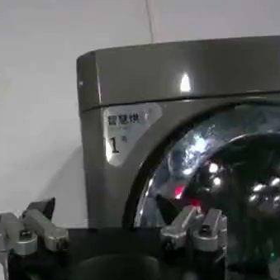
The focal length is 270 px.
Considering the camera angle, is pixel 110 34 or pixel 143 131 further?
pixel 110 34

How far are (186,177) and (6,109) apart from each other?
1.249 meters

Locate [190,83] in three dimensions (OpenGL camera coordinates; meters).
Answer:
(0.105, 0.121, -0.611)

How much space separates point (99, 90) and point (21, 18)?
1386mm

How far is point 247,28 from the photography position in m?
1.795

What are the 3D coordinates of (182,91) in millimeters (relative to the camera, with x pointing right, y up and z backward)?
(87, 104, -605)

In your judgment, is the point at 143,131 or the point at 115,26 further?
the point at 115,26

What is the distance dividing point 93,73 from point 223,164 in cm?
34.2

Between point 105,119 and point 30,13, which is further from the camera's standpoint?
point 30,13

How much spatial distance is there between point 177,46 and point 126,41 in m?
1.120

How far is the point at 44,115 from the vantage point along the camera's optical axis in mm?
1469

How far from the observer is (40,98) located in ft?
4.907

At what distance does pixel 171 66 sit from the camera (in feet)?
2.032

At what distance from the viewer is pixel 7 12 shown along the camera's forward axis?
5.321ft

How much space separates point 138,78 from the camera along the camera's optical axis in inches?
23.84

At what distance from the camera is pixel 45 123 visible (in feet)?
4.789

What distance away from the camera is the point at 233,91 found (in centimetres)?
62.0

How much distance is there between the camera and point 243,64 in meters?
0.643

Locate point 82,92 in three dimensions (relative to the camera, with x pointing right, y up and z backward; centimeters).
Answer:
(-13.5, 10.9, -62.2)

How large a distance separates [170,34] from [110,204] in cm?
143.3

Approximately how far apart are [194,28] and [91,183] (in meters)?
1.483
